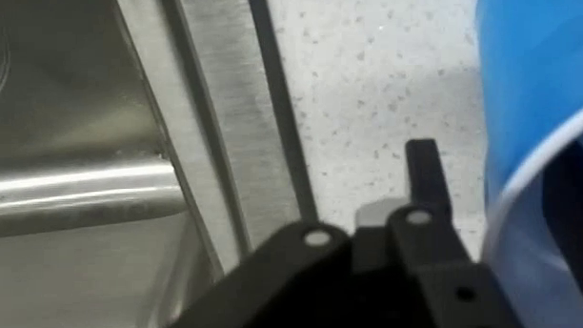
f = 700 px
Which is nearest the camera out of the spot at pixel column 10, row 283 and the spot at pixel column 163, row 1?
The spot at pixel column 163, row 1.

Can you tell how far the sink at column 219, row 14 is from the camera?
23.8 cm.

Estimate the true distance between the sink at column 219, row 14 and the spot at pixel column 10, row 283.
21.9 cm.

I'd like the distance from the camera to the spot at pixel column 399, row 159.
27.7 cm.

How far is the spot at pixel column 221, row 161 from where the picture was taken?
28.1 cm.

